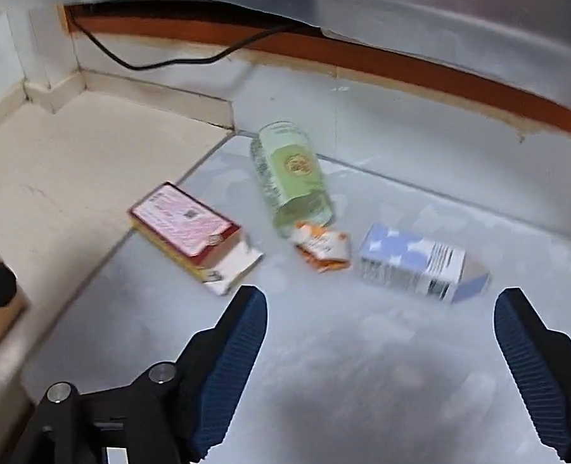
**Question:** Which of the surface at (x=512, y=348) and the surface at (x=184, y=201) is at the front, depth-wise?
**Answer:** The surface at (x=512, y=348)

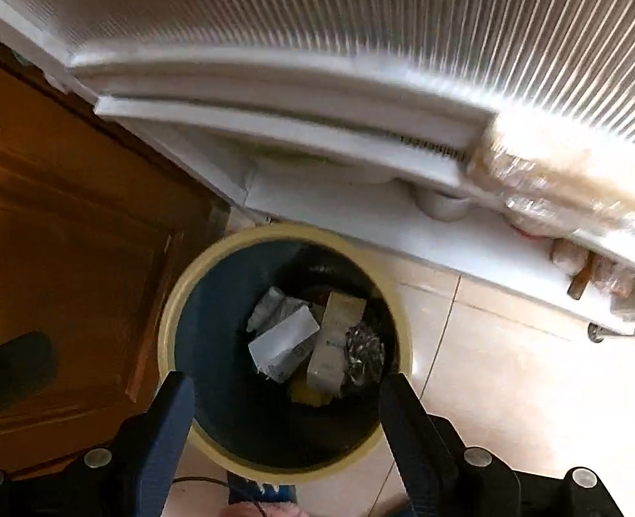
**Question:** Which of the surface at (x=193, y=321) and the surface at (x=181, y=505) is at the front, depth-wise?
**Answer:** The surface at (x=193, y=321)

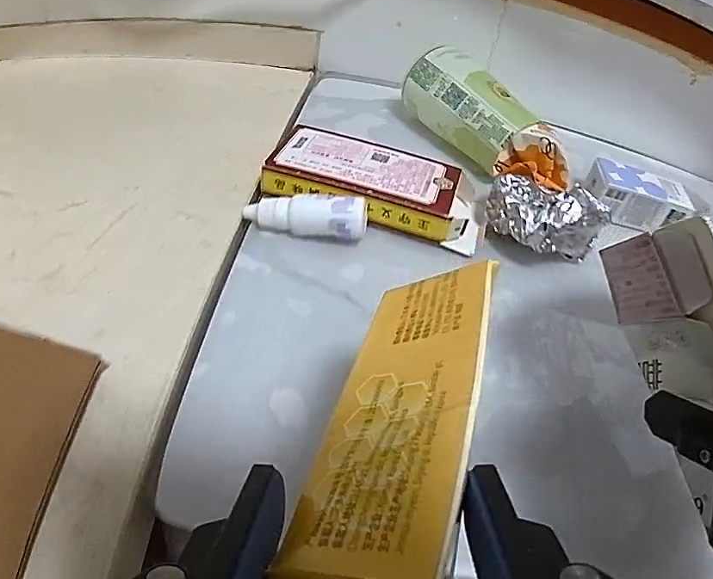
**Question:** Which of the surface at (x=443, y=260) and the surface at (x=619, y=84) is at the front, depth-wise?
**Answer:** The surface at (x=443, y=260)

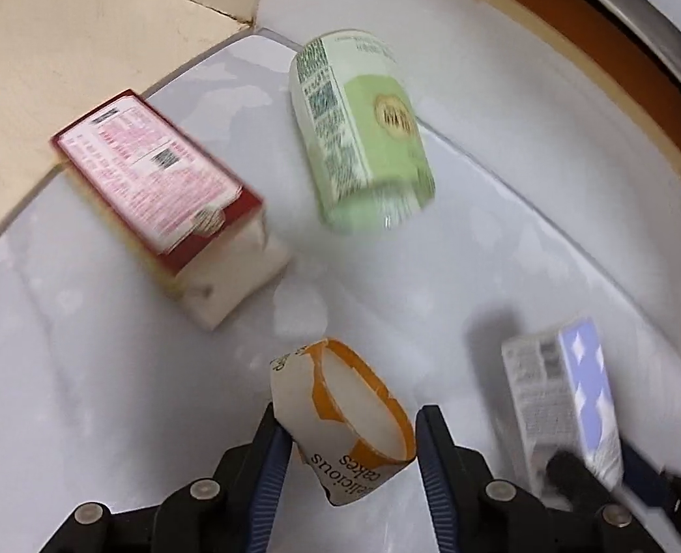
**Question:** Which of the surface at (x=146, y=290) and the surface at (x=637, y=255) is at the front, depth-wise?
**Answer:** The surface at (x=146, y=290)

